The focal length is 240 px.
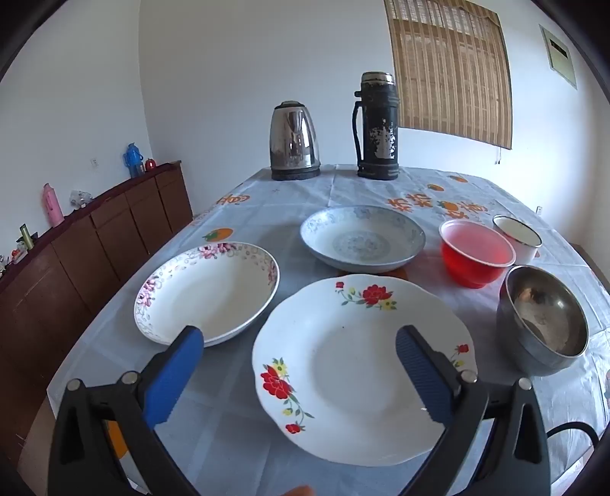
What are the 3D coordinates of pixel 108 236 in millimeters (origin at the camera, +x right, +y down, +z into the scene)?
(-1521, -198, 1405)

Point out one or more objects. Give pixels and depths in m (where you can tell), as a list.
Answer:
- blue-patterned plate (362, 239): 0.342 m
- red-flowered plate (358, 366): 0.175 m
- red bowl (477, 254)
- pink-flowered plate (208, 290): 0.273 m

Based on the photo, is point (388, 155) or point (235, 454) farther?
point (388, 155)

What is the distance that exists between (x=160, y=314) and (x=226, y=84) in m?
2.210

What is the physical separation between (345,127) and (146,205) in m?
1.888

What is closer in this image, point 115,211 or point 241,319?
point 241,319

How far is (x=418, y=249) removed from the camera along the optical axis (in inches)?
10.51

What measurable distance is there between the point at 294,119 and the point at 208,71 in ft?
6.103

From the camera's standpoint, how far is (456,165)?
1.564 metres

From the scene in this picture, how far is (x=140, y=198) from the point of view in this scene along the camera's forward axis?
1701 millimetres

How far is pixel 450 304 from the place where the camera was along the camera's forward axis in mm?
220

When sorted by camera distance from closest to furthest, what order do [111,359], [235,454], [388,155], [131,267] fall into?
1. [235,454]
2. [111,359]
3. [388,155]
4. [131,267]

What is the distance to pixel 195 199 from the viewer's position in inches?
94.35

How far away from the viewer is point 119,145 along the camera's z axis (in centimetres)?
166.6

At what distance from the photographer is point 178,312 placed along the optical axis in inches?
9.55

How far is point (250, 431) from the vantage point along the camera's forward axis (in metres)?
0.138

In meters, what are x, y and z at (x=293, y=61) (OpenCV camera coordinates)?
(-0.040, -1.638, 1.395)

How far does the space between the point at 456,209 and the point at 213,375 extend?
0.550 meters
